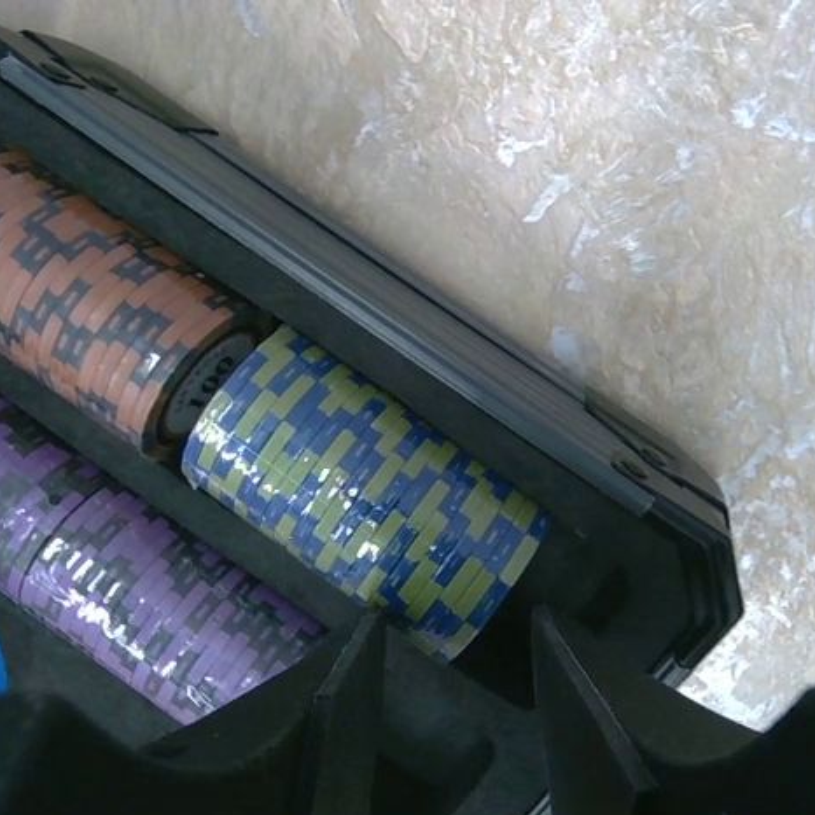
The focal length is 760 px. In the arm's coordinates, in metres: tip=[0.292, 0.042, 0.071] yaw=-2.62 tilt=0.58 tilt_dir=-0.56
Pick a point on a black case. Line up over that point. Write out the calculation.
Black case: at (633, 567)
Where the gripper would land: (458, 616)
Error right in the image ≈ 0.031 m
Error up in the image ≈ 0.008 m
Image right, in the arm's axes = (cos(yaw), sin(yaw)) = (cos(-2.62), sin(-2.62)) = (-0.867, -0.498)
Image up, in the arm's axes = (-sin(yaw), cos(yaw)) = (0.498, -0.867)
Move = error right × image right + error up × image up = 0.031 × (-0.867, -0.498) + 0.008 × (0.498, -0.867) = (-0.023, -0.022) m
Goal = tip + move = (0.292, 0.042) + (-0.023, -0.022) = (0.269, 0.020) m
Length of the move = √((-0.023)² + (-0.022)²) = 0.032 m
Lined up before moving (within 0.02 m)? 0.032 ≥ 0.02, so no
